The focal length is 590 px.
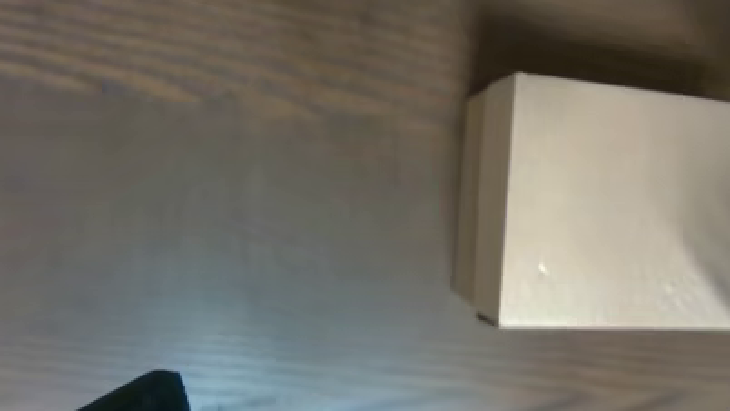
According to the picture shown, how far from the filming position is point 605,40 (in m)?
0.42

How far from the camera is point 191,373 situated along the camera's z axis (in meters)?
0.39

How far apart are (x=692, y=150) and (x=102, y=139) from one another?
349 millimetres

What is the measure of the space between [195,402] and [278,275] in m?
0.09

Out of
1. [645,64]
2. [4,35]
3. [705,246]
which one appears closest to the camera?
[705,246]

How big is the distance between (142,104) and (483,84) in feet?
0.72

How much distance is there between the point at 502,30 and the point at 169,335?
0.30 meters

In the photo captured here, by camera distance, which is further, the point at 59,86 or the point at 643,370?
the point at 643,370

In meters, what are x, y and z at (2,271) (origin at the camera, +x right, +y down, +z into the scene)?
(-0.206, 0.038, 0.374)

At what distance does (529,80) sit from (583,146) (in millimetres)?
46

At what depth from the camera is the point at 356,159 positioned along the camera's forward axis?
0.40 m

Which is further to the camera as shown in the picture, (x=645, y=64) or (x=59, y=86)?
(x=645, y=64)

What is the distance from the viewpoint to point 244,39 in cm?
38.8

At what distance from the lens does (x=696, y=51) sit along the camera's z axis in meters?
0.43

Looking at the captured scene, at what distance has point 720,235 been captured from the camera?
0.32m

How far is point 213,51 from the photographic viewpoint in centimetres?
38.6

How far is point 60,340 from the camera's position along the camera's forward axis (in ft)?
1.24

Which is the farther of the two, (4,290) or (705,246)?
(4,290)

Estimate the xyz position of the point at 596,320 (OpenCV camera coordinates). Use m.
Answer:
(0.126, 0.063, 0.308)

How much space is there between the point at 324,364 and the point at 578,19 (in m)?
0.30

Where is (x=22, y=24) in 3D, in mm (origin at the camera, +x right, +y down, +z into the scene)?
(-197, -106, 373)

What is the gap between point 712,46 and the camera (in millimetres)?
429

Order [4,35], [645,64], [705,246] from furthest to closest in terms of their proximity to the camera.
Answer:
[645,64]
[4,35]
[705,246]
